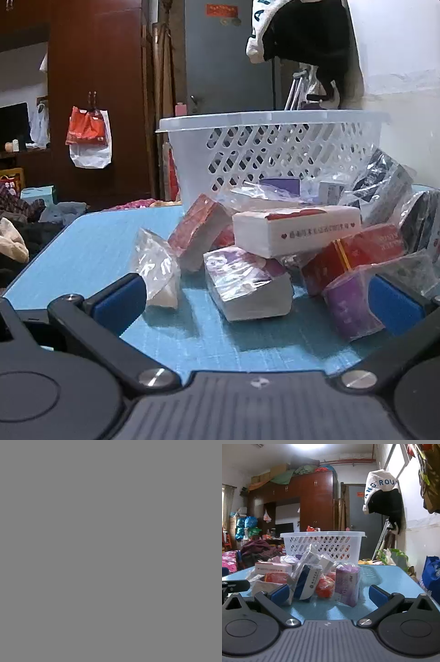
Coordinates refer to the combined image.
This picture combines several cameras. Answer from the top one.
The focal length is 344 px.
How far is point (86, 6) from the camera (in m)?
2.11
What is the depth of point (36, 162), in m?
2.31
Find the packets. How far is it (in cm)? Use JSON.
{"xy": [293, 235], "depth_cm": 19.6}
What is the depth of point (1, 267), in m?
0.76
